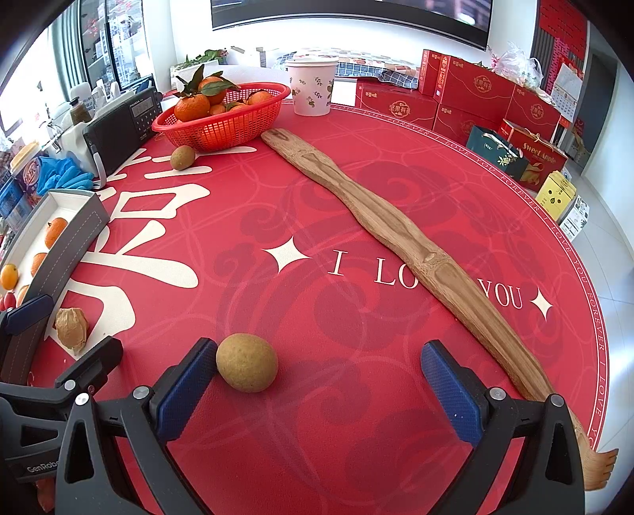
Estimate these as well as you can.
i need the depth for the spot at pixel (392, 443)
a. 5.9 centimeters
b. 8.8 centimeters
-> b
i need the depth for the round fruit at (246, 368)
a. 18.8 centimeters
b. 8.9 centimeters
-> b
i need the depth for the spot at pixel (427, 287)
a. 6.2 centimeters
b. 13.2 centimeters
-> b
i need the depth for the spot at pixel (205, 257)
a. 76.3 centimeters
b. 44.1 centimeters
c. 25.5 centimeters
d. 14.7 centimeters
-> d
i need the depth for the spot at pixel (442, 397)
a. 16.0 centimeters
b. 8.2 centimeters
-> b
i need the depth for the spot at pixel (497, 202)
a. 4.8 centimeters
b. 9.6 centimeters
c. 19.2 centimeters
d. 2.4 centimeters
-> c
